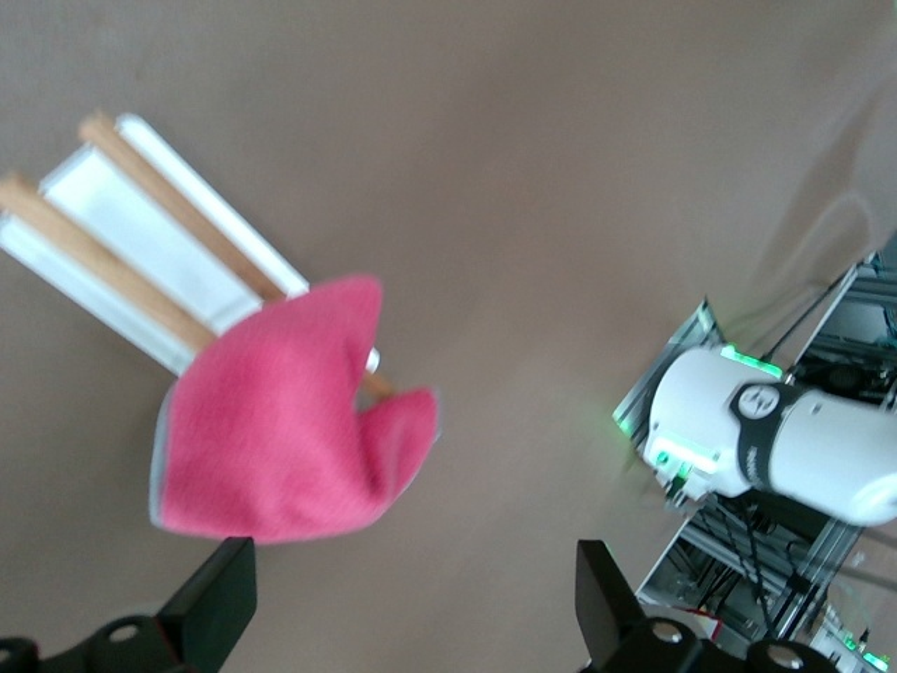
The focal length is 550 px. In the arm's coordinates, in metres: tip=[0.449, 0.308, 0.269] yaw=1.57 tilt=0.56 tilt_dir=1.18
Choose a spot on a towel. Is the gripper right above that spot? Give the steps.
Towel: pixel (282, 435)
Where the gripper would land: (312, 417)
Gap right in the picture ≈ -0.014 m
Gap up in the picture ≈ -0.007 m
Picture right, in the arm's axes = (cos(yaw), sin(yaw)) = (cos(1.57), sin(1.57)) = (0.001, 1.000)
Picture up, in the arm's axes = (-sin(yaw), cos(yaw)) = (-1.000, 0.001)
Move = gap right × picture right + gap up × picture up = -0.014 × (0.001, 1.000) + (-0.007) × (-1.000, 0.001) = (0.007, -0.014) m
Goal = tip + move = (0.449, 0.308) + (0.007, -0.014) = (0.456, 0.294) m
Length of the move = √(0.007² + (-0.014)²) = 0.016 m
Lined up (within 0.02 m)? 0.016 < 0.02, so yes
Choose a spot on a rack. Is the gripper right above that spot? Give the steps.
Rack: pixel (146, 240)
Where the gripper would land: (312, 417)
Gap right in the picture ≈ -0.054 m
Gap up in the picture ≈ 0.074 m
Picture right, in the arm's axes = (cos(yaw), sin(yaw)) = (cos(1.57), sin(1.57)) = (0.001, 1.000)
Picture up, in the arm's axes = (-sin(yaw), cos(yaw)) = (-1.000, 0.001)
Move = gap right × picture right + gap up × picture up = -0.054 × (0.001, 1.000) + 0.074 × (-1.000, 0.001) = (-0.074, -0.054) m
Goal = tip + move = (0.449, 0.308) + (-0.074, -0.054) = (0.375, 0.254) m
Length of the move = √((-0.074)² + (-0.054)²) = 0.092 m
Lined up (within 0.02 m)? 0.092 ≥ 0.02, so no
